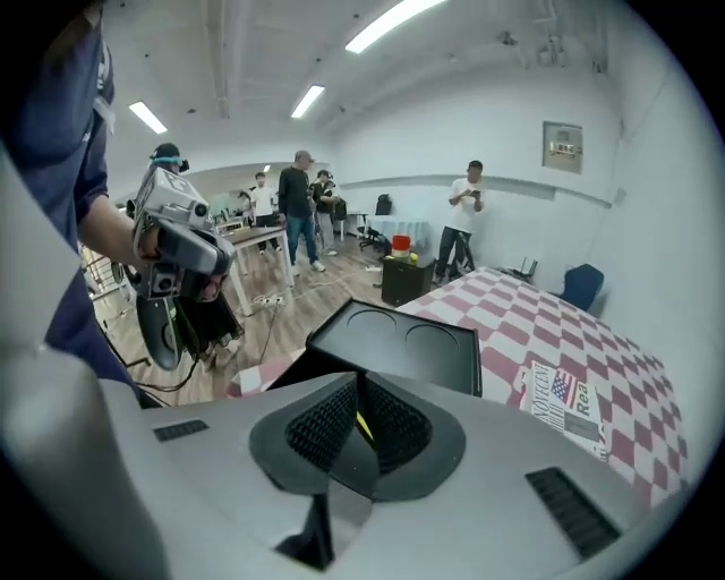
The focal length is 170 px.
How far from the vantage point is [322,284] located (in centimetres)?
220.5

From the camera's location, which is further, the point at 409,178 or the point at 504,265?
the point at 409,178

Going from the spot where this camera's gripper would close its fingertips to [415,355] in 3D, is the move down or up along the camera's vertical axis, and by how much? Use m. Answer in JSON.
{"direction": "down", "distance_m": 0.041}

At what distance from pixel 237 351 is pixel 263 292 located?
1005 millimetres

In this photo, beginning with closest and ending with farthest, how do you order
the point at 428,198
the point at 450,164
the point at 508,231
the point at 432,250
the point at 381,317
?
1. the point at 381,317
2. the point at 508,231
3. the point at 450,164
4. the point at 428,198
5. the point at 432,250

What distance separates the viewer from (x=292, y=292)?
203.4 cm

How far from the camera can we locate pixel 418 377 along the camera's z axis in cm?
19.0

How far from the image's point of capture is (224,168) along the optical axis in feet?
9.564

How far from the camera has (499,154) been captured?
4.710 feet

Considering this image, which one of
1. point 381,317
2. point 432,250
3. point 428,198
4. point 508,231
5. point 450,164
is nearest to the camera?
point 381,317

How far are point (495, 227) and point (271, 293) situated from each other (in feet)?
10.013

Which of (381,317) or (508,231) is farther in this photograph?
(508,231)

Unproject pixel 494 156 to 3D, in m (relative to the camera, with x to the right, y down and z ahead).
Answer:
(1.655, -1.637, 1.494)

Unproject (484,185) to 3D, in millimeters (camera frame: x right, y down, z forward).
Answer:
(1625, -1364, 1782)

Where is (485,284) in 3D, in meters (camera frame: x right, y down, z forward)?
(0.467, -0.010, 0.565)

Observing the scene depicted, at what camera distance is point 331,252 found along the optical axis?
132.55 inches

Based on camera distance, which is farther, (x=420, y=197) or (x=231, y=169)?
(x=231, y=169)

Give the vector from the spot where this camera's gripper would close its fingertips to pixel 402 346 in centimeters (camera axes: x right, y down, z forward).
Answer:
(6.7, 3.3, 13.3)

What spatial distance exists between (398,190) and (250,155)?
356.5 cm

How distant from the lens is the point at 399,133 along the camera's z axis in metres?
2.408

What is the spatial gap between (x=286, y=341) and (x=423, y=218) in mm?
2858

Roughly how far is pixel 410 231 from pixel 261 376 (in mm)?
2551

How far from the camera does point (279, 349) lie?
1.240m

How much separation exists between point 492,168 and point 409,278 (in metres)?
1.866

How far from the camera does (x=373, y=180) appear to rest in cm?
342.1

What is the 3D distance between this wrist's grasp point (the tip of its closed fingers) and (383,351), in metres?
0.137

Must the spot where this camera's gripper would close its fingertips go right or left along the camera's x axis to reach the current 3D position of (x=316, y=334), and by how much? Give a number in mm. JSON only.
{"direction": "left", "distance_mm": 64}
